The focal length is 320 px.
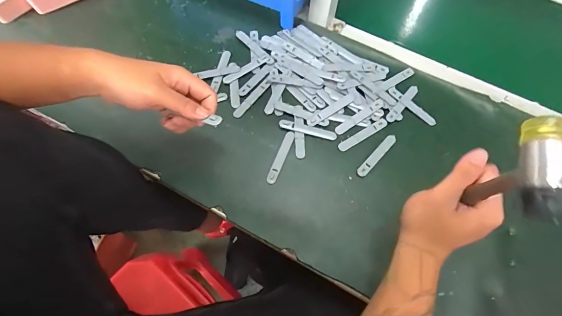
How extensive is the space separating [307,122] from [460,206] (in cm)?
27.6

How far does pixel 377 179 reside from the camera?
1.639 feet

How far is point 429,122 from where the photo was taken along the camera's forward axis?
547 millimetres

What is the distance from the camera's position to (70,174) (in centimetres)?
37.2

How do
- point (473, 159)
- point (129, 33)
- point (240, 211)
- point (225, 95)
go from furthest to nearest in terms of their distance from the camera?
point (129, 33) > point (225, 95) > point (240, 211) > point (473, 159)

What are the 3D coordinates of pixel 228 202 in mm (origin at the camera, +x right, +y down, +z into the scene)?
(-77, 66, 475)

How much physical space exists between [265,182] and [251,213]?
2.07 inches

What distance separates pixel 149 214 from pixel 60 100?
0.689ft

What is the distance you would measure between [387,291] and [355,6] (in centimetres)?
77.5

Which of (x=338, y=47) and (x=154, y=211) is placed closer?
(x=154, y=211)

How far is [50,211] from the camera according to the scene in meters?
0.36

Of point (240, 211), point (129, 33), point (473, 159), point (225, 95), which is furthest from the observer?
point (129, 33)

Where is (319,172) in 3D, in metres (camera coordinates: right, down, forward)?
(0.061, 0.023, 0.503)

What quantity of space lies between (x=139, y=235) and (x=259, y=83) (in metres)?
0.80

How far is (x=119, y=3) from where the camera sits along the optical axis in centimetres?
64.5

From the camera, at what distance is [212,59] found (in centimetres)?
58.4

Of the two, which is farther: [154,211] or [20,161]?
[154,211]

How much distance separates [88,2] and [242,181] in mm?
502

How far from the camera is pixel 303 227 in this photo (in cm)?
46.6

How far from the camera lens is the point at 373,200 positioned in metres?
0.49

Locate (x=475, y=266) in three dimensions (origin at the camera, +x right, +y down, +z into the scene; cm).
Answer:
(28.0, 15.6, 46.0)

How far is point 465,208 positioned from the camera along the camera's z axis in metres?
0.32
